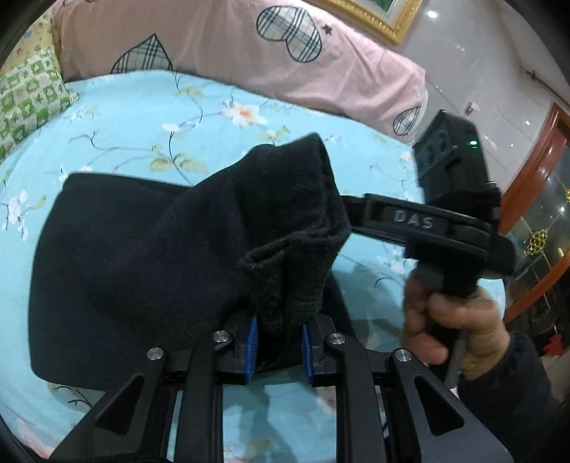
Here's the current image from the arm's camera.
Input: How much distance separates the camera from the point at (270,263)?
Output: 0.084 metres
Input: Depth reading at the point at (239,397)?
Output: 0.128 metres
Input: Tell me how far into the scene the point at (229,129) sits, measured from the camera.
Output: 0.369 metres
Input: Quick one: depth of the point at (243,136)?
Output: 0.369 metres
Input: What's the depth to the point at (440,239)?
Output: 0.086 metres
Input: Which one's nearer, the point at (239,154) or the point at (338,214)?
Output: the point at (338,214)
